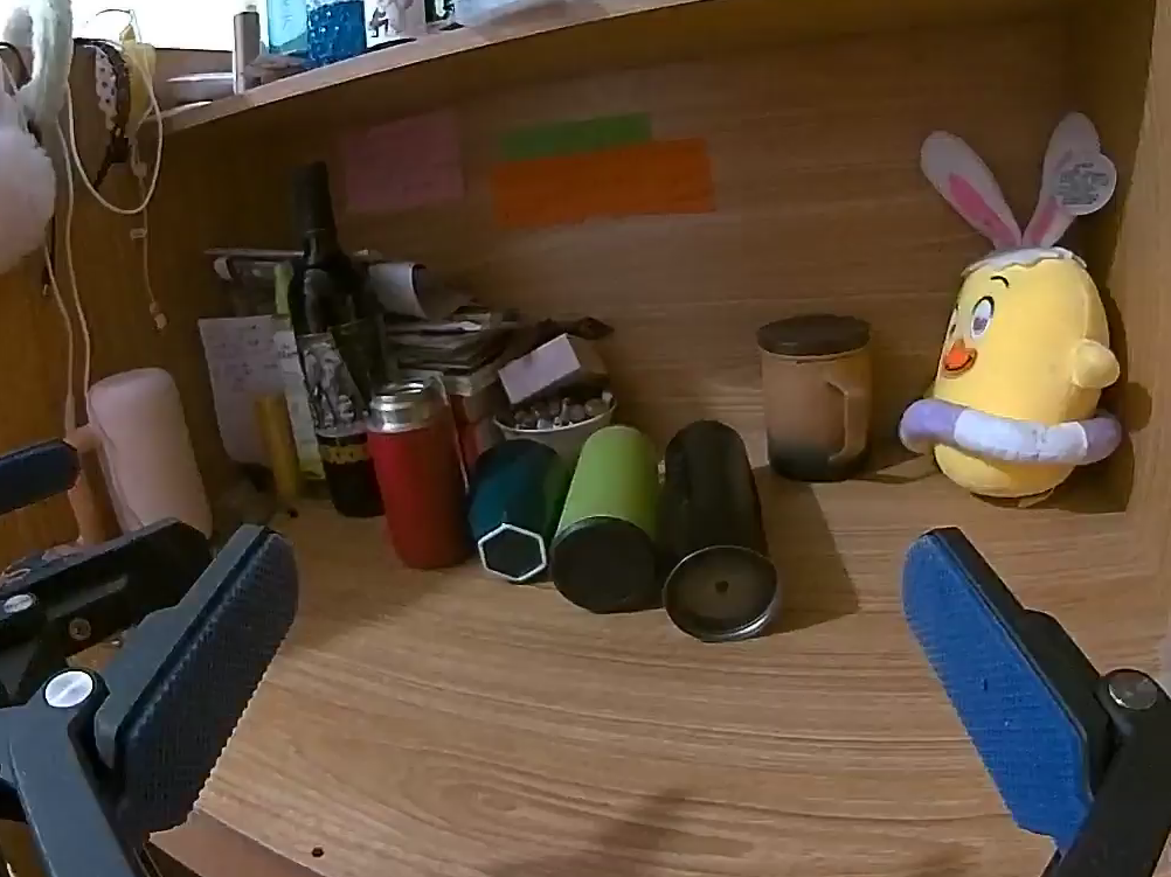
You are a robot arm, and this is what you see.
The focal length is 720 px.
- Which object has less sideways clearance from the picture's right border, the red tumbler at (x=411, y=425) or the green cup at (x=607, y=568)?
- the green cup
- Which direction, left or right in the image, do you nudge the green cup at (x=607, y=568) to move it nearer the red tumbler at (x=411, y=425)?
- left
- Scanning this image right to left, as in Arabic, would you reach the yellow chick plush at (x=1009, y=415) before or after the centre?
- before
